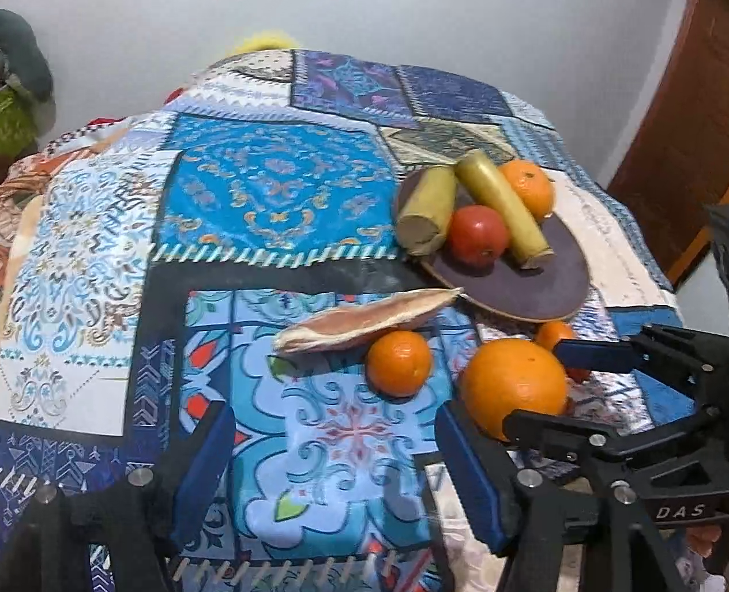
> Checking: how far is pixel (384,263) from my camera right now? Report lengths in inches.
about 10.2 in
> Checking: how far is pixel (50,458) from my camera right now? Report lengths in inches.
about 5.1 in
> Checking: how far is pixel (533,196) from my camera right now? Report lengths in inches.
about 11.6 in
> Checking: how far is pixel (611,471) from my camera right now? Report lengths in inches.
about 3.7 in
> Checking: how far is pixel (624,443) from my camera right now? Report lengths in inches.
about 4.0 in
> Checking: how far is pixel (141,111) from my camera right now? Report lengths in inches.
about 41.7 in
